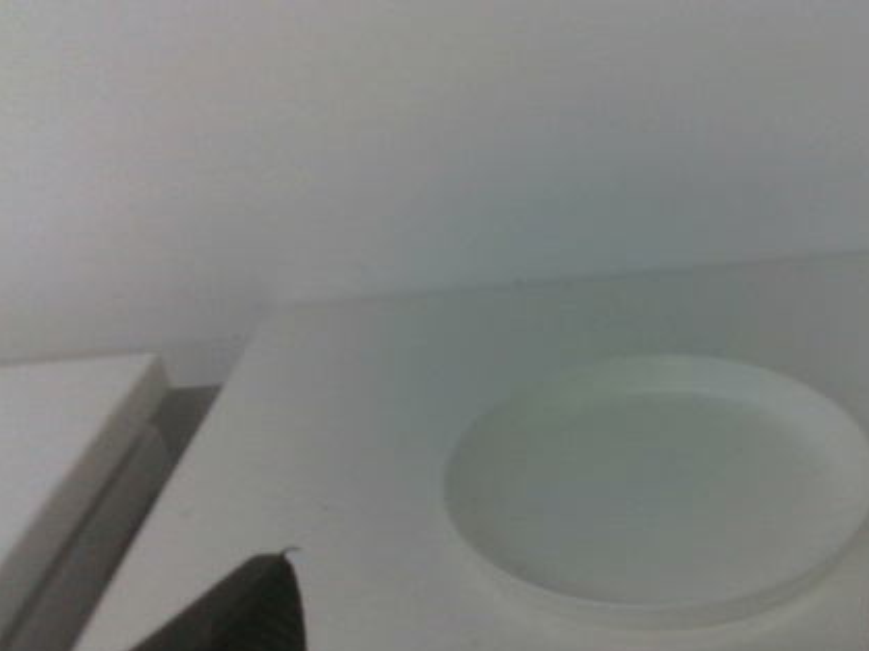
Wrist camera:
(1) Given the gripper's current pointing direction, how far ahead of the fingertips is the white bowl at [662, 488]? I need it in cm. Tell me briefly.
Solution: The approach depth from the fingertips to the white bowl at [662, 488] is about 26.3 cm.
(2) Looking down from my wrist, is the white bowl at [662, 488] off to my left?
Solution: No
